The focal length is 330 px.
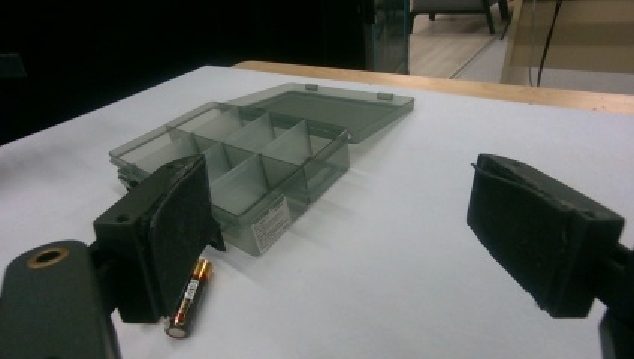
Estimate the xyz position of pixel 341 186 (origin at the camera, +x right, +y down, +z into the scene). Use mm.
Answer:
(23, 5, 284)

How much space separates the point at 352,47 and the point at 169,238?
1523mm

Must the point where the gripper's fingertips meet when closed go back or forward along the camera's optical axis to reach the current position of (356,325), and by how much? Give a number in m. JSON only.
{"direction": "forward", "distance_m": 0.067}

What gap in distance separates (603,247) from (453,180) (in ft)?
0.71

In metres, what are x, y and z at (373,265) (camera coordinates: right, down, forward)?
(0.037, 0.055, 0.211)

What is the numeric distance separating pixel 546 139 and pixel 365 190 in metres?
0.17

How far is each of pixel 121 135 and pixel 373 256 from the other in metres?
0.41

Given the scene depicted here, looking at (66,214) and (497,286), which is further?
(66,214)

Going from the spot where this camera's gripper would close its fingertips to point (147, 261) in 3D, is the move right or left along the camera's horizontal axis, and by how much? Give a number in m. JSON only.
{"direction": "left", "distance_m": 0.044}

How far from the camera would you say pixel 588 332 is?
0.16m

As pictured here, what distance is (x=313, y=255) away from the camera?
8.90 inches

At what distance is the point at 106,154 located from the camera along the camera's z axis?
408 mm

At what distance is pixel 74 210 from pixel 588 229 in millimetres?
385

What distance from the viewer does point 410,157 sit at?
303 millimetres

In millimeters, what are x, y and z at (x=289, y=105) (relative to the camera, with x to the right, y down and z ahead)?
(-36, -102, 440)

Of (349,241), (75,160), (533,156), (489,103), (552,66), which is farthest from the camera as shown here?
(552,66)

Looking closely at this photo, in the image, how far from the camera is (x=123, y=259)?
6.6cm

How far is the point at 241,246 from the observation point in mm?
231

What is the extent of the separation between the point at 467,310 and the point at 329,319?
76 mm

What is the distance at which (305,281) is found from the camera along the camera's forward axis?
0.21m

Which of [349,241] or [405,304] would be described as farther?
[349,241]

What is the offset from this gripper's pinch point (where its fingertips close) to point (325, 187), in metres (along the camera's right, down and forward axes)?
(-0.001, -0.002, 0.164)

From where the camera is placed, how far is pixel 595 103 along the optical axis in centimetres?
37.0

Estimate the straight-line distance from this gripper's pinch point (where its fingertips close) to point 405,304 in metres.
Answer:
0.10

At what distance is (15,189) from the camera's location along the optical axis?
0.37m

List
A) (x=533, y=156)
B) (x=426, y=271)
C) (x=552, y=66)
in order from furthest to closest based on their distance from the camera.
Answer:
(x=552, y=66), (x=533, y=156), (x=426, y=271)
